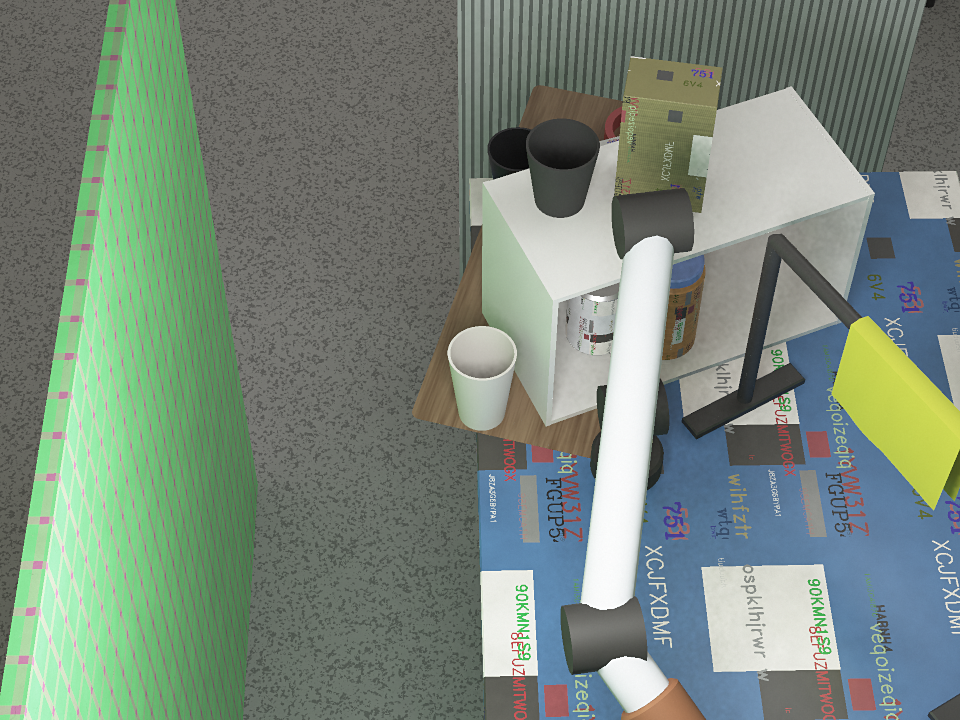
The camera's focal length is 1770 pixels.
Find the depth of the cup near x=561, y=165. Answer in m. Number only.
1.99

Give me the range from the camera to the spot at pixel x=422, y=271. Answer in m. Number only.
3.20

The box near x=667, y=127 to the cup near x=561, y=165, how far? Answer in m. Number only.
0.15

